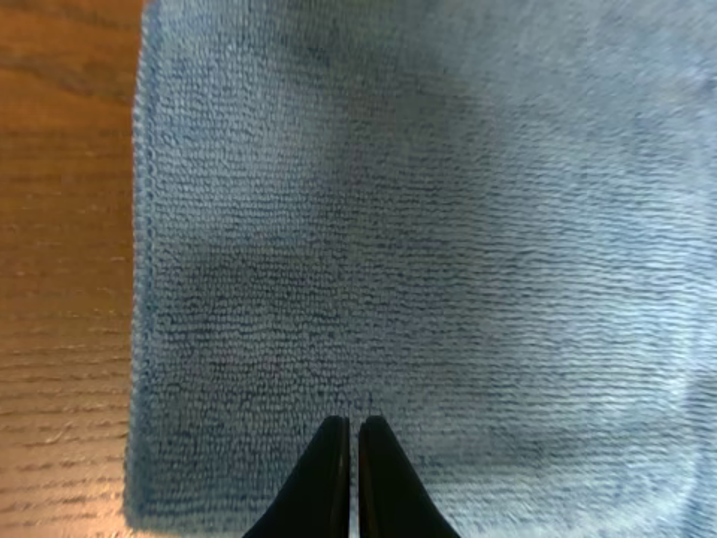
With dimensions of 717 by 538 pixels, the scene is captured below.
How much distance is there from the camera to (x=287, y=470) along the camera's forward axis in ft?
0.380

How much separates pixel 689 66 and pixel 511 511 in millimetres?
141

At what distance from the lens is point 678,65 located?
147 mm

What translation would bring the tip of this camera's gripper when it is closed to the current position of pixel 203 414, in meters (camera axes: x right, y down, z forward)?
(-0.034, 0.000, 0.018)

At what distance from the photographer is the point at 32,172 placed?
0.366 ft

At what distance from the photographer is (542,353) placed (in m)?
0.134

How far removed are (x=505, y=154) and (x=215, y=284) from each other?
8.6cm

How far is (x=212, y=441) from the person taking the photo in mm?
113

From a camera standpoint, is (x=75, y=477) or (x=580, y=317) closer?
(x=75, y=477)

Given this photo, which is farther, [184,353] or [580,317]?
[580,317]

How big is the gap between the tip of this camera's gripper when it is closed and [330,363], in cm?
2.9

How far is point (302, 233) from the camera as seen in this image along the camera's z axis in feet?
0.405

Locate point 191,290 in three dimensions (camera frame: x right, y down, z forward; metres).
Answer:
(-0.040, 0.005, 0.116)

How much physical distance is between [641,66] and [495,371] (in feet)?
0.331

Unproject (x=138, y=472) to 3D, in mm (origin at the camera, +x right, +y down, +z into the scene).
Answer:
(-50, 46, 109)

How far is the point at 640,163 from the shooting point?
144 mm

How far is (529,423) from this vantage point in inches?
5.16

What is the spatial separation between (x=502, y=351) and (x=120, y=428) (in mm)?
98

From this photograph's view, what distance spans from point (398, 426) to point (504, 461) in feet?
0.102

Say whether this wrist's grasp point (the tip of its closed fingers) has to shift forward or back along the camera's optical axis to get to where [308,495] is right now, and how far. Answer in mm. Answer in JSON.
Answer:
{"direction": "back", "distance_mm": 32}

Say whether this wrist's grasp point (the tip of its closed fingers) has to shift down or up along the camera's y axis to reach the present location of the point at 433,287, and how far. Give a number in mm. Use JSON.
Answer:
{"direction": "up", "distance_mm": 29}

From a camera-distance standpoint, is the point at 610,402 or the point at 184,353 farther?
the point at 610,402

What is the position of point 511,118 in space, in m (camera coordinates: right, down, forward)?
(0.043, -0.042, 0.137)

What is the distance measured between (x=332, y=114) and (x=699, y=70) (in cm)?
11.5

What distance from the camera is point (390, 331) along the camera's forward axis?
126 millimetres
